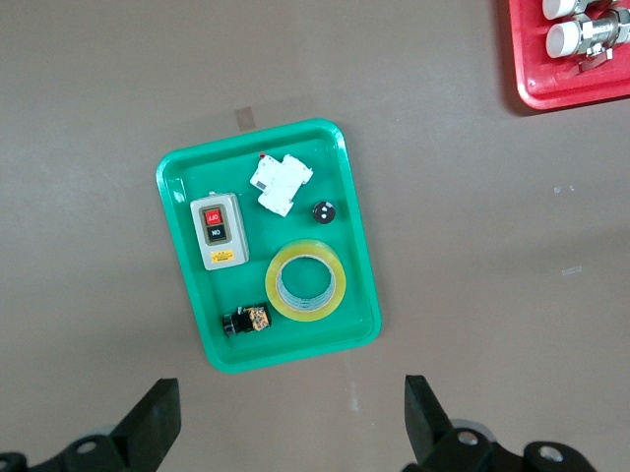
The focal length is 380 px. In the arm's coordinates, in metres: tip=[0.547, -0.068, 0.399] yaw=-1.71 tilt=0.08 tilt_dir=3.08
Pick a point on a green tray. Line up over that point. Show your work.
Green tray: at (220, 166)
Going straight down, the gripper lands at: (309, 237)
Offset right in the picture ≈ -0.124 m
Offset up in the picture ≈ 0.102 m
Picture right, in the arm's axes = (cos(yaw), sin(yaw)) = (cos(-1.71), sin(-1.71)) = (-0.139, -0.990)
Picture up, in the arm's axes = (-sin(yaw), cos(yaw)) = (0.990, -0.139)
Move = offset right × picture right + offset up × picture up = -0.124 × (-0.139, -0.990) + 0.102 × (0.990, -0.139) = (0.118, 0.109) m
Goal = tip + move = (0.547, -0.068) + (0.118, 0.109) = (0.665, 0.041) m
Distance to move = √(0.118² + 0.109²) = 0.161 m
Already lined up (within 0.02 m)? 0.161 ≥ 0.02, so no
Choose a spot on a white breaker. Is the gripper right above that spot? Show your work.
White breaker: at (279, 181)
Going straight down, the gripper lands at: (309, 237)
Offset right in the picture ≈ -0.039 m
Offset up in the picture ≈ 0.080 m
Picture right, in the arm's axes = (cos(yaw), sin(yaw)) = (cos(-1.71), sin(-1.71)) = (-0.139, -0.990)
Picture up, in the arm's axes = (-sin(yaw), cos(yaw)) = (0.990, -0.139)
Move = offset right × picture right + offset up × picture up = -0.039 × (-0.139, -0.990) + 0.080 × (0.990, -0.139) = (0.085, 0.027) m
Goal = tip + move = (0.547, -0.068) + (0.085, 0.027) = (0.632, -0.041) m
Distance to move = √(0.085² + 0.027²) = 0.089 m
Lined up (within 0.02 m)? 0.089 ≥ 0.02, so no
